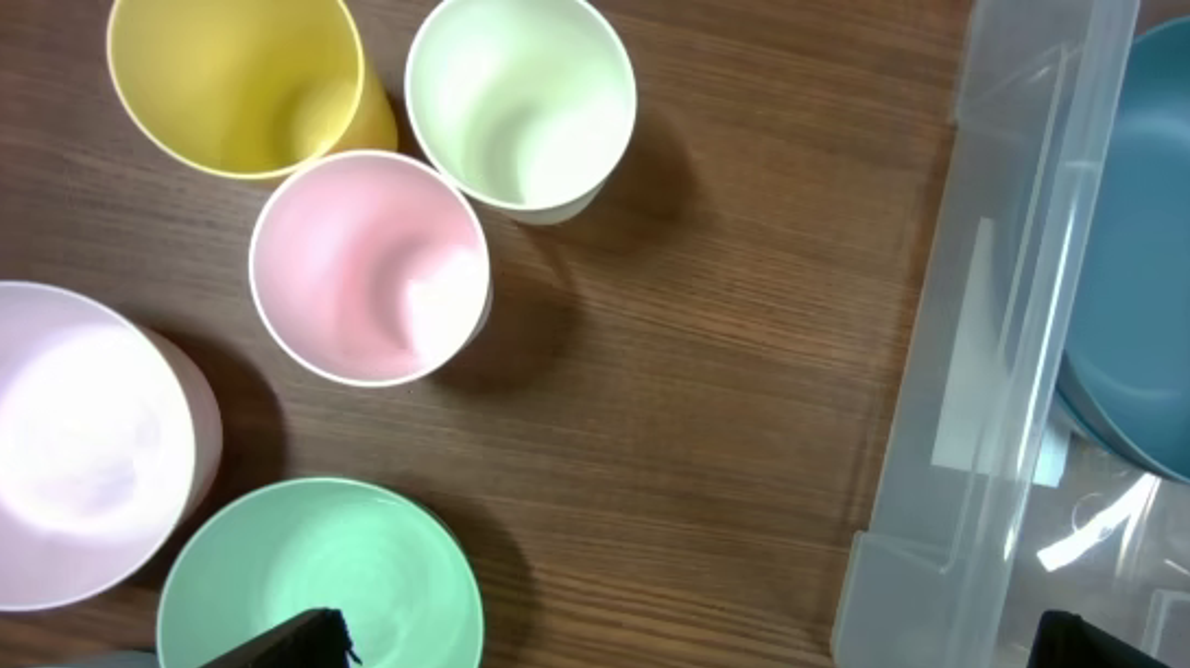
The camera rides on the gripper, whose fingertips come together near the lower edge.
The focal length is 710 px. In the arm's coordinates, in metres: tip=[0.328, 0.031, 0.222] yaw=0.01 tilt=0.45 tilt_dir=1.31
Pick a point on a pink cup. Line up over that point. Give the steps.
Pink cup: pixel (370, 252)
Spot straight below the gripper: (625, 455)
Error right in the image ≈ -0.109 m
Error up in the image ≈ 0.089 m
Image right, in the arm's axes = (cos(yaw), sin(yaw)) = (cos(0.01), sin(0.01)) = (1.000, 0.010)
Image up, in the arm's axes = (-sin(yaw), cos(yaw)) = (-0.010, 1.000)
Move = error right × image right + error up × image up = -0.109 × (1.000, 0.010) + 0.089 × (-0.010, 1.000) = (-0.110, 0.088) m
Target = tip + move = (0.328, 0.031) + (-0.110, 0.088) = (0.218, 0.119) m
Length of the move = √((-0.110)² + 0.088²) = 0.141 m
Lined up before the move (within 0.02 m)? 0.141 ≥ 0.02, so no
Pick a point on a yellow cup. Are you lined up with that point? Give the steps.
Yellow cup: pixel (247, 86)
Spot straight below the gripper: (625, 455)
Error right in the image ≈ -0.151 m
Error up in the image ≈ 0.151 m
Image right, in the arm's axes = (cos(yaw), sin(yaw)) = (cos(0.01), sin(0.01)) = (1.000, 0.010)
Image up, in the arm's axes = (-sin(yaw), cos(yaw)) = (-0.010, 1.000)
Move = error right × image right + error up × image up = -0.151 × (1.000, 0.010) + 0.151 × (-0.010, 1.000) = (-0.153, 0.149) m
Target = tip + move = (0.328, 0.031) + (-0.153, 0.149) = (0.175, 0.180) m
Length of the move = √((-0.153)² + 0.149²) = 0.214 m
Lined up (within 0.02 m)? 0.214 ≥ 0.02, so no
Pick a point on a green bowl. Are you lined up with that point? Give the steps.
Green bowl: pixel (322, 542)
Spot straight below the gripper: (625, 455)
Error right in the image ≈ -0.133 m
Error up in the image ≈ -0.038 m
Image right, in the arm's axes = (cos(yaw), sin(yaw)) = (cos(0.01), sin(0.01)) = (1.000, 0.010)
Image up, in the arm's axes = (-sin(yaw), cos(yaw)) = (-0.010, 1.000)
Move = error right × image right + error up × image up = -0.133 × (1.000, 0.010) + (-0.038) × (-0.010, 1.000) = (-0.133, -0.039) m
Target = tip + move = (0.328, 0.031) + (-0.133, -0.039) = (0.195, -0.008) m
Length of the move = √((-0.133)² + (-0.039)²) = 0.139 m
Lined up (within 0.02 m)? 0.139 ≥ 0.02, so no
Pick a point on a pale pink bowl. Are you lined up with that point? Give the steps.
Pale pink bowl: pixel (108, 418)
Spot straight below the gripper: (625, 455)
Error right in the image ≈ -0.218 m
Error up in the image ≈ 0.018 m
Image right, in the arm's axes = (cos(yaw), sin(yaw)) = (cos(0.01), sin(0.01)) = (1.000, 0.010)
Image up, in the arm's axes = (-sin(yaw), cos(yaw)) = (-0.010, 1.000)
Move = error right × image right + error up × image up = -0.218 × (1.000, 0.010) + 0.018 × (-0.010, 1.000) = (-0.218, 0.016) m
Target = tip + move = (0.328, 0.031) + (-0.218, 0.016) = (0.110, 0.047) m
Length of the move = √((-0.218)² + 0.016²) = 0.219 m
Lined up (within 0.02 m)? 0.219 ≥ 0.02, so no
